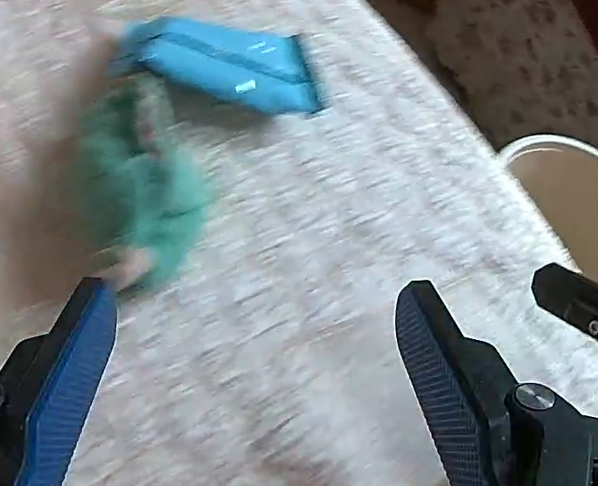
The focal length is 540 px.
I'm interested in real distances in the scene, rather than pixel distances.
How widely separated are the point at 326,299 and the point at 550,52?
77.0 cm

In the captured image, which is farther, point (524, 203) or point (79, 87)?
point (524, 203)

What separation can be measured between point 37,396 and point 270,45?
0.980 ft

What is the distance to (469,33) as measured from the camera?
997 millimetres

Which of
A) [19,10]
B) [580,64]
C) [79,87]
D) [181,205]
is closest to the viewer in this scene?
[181,205]

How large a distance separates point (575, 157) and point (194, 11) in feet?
1.390

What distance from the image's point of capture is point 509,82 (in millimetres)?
938

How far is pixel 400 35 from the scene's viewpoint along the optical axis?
1.189m

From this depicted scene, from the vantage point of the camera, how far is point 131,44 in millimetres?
298

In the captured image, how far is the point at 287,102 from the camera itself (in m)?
0.307

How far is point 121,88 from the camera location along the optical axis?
0.275m

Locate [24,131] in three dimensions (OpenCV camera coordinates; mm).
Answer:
(-160, -61, 280)

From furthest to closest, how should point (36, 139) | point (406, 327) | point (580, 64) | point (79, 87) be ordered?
point (580, 64), point (79, 87), point (36, 139), point (406, 327)

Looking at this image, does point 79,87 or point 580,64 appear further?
point 580,64

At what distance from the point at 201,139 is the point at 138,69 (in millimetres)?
55

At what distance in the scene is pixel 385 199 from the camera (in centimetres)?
31.3

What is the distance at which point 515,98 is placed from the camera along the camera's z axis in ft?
3.071

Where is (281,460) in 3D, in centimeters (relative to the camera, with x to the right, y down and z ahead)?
(-0.6, 9.5, 22.1)

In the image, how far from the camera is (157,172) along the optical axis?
0.224 meters

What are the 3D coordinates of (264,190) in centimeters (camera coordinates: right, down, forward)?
(-1.9, -2.9, 29.8)

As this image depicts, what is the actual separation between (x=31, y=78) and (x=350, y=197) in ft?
0.706

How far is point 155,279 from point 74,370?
13.9 cm

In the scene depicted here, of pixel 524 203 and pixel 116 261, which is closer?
pixel 116 261
